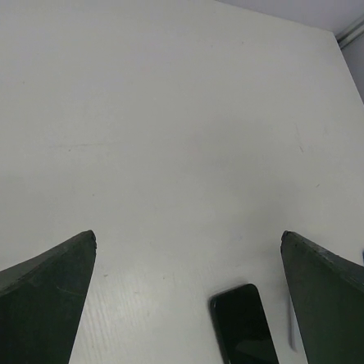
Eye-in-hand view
Query: How distant is the phone at [248, 340] from the gripper fingertips? A rough figure will do.
Result: about 27 cm
